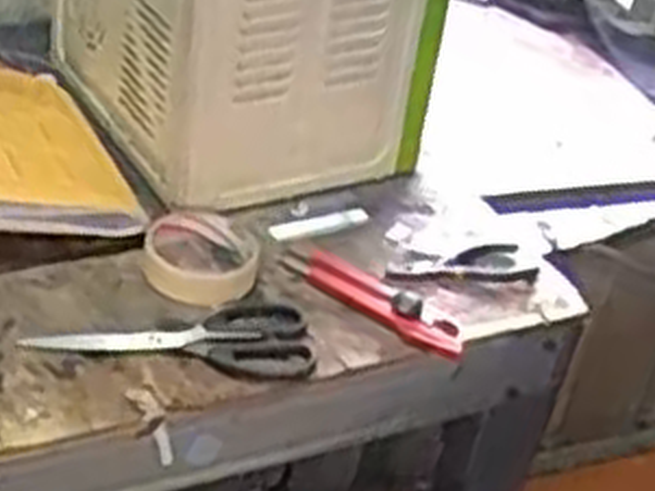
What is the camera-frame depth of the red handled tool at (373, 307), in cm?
92.3
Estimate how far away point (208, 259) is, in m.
0.920
